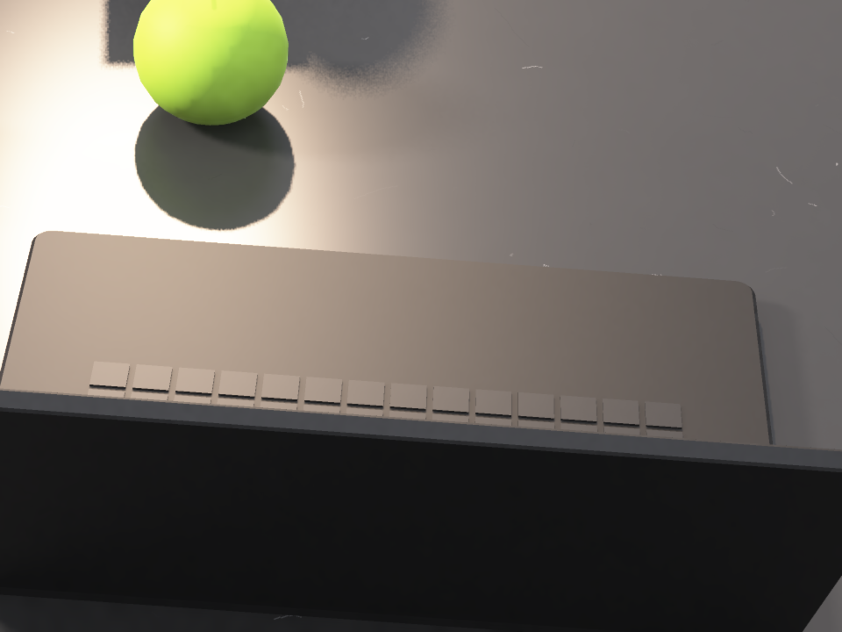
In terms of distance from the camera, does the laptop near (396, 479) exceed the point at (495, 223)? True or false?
False.
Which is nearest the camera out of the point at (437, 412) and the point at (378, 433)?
The point at (378, 433).
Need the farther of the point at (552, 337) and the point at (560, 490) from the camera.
The point at (552, 337).
